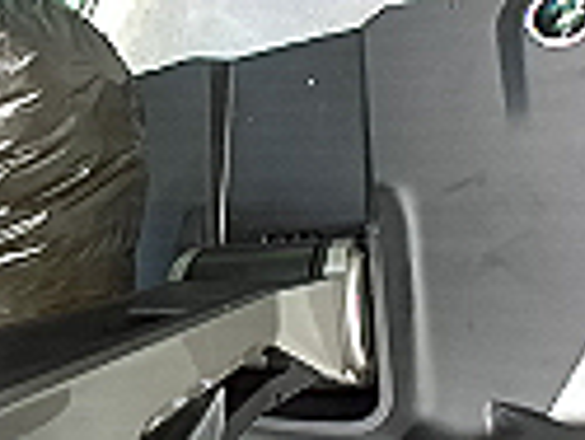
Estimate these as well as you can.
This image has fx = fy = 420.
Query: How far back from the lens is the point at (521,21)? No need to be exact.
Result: 395 millimeters
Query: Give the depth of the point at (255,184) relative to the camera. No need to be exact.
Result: 508 millimeters
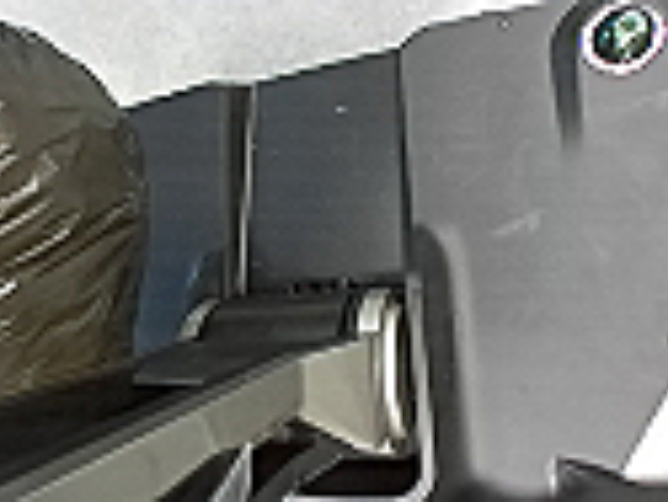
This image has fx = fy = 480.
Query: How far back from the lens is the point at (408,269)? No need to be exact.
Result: 431 millimeters
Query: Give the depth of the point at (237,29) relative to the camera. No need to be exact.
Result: 682 millimeters
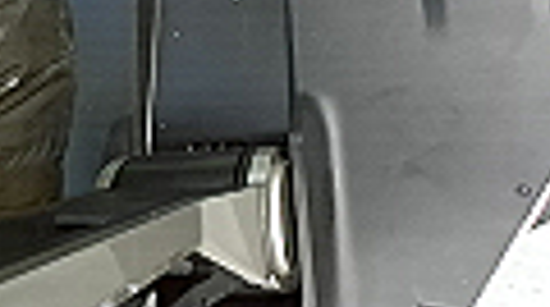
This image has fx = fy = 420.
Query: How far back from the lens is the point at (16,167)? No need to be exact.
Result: 253 millimeters
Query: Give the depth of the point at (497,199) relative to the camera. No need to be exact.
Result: 396 millimeters
